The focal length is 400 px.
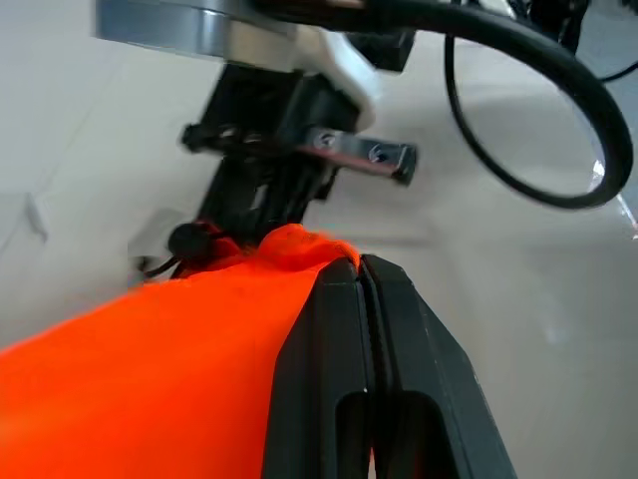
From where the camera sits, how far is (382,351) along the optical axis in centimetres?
6.4

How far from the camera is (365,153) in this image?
0.472 ft

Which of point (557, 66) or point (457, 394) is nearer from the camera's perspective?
point (457, 394)

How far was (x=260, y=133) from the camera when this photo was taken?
153 mm

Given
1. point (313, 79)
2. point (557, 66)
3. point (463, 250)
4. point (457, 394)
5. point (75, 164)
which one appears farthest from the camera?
point (75, 164)

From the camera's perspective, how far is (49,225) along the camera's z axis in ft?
0.83

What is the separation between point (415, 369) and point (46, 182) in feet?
1.02

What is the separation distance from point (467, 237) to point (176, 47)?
0.17m

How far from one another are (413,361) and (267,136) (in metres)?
0.11

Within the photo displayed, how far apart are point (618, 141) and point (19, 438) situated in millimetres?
188

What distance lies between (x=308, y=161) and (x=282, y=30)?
5.4 centimetres

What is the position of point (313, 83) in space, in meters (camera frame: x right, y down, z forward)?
(-0.002, -0.062, 0.153)

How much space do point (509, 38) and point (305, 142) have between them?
0.08 meters

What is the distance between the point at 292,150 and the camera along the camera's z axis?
6.14 inches

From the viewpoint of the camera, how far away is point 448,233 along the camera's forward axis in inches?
8.54

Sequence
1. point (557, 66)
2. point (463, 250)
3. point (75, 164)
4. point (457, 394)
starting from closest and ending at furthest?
point (457, 394) < point (557, 66) < point (463, 250) < point (75, 164)

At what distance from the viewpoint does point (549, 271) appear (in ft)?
0.65

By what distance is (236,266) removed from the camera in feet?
0.47

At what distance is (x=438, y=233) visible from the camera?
217 mm

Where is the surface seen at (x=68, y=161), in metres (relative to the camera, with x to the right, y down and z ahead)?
(-0.187, -0.060, 0.290)

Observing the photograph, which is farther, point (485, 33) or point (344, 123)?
point (344, 123)

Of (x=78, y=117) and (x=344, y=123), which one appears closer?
(x=344, y=123)

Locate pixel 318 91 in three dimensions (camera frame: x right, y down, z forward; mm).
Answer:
(0, -60, 156)
